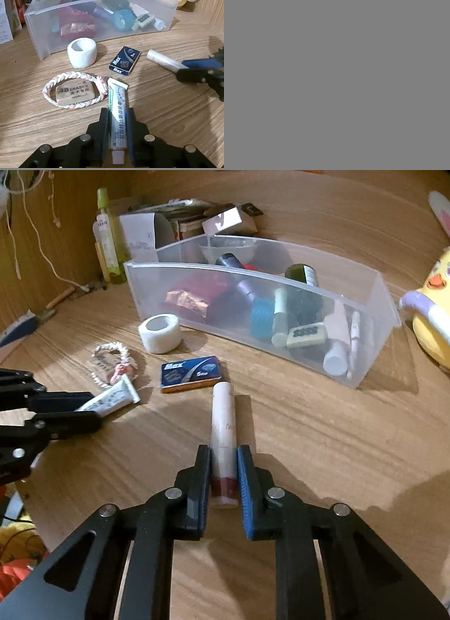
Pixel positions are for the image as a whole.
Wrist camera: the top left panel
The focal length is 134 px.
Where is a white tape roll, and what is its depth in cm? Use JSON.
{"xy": [81, 52], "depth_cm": 15.7}
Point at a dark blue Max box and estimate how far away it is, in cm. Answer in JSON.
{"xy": [124, 61], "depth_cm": 17.6}
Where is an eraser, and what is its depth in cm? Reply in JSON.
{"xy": [74, 92], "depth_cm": 13.0}
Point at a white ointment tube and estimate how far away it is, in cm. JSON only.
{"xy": [118, 97], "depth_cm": 13.2}
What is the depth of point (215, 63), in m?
0.138
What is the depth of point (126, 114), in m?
0.112
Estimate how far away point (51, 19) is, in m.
0.145
